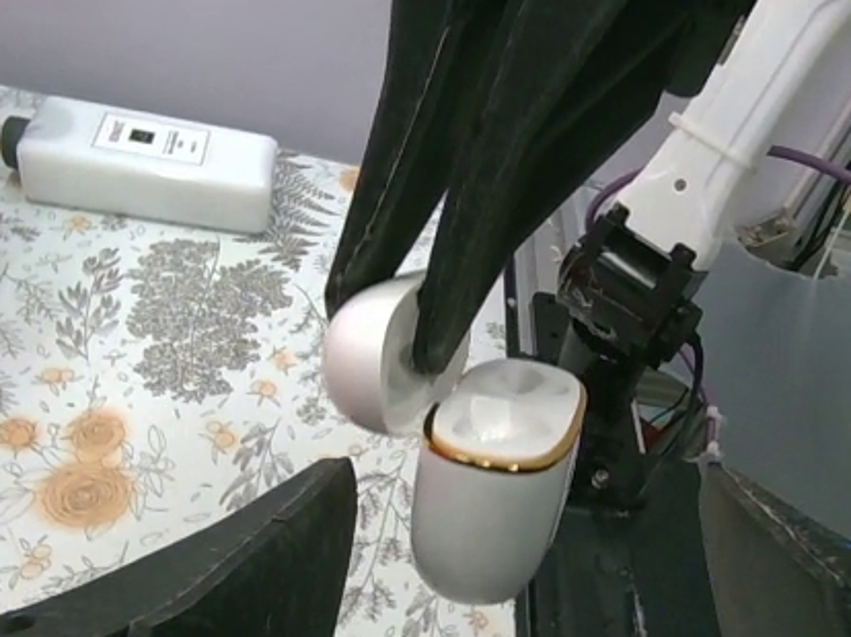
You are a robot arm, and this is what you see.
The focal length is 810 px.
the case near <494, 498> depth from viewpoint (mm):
115
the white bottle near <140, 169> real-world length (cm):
18.1
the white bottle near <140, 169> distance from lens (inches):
21.8
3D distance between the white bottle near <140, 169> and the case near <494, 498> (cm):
53.9
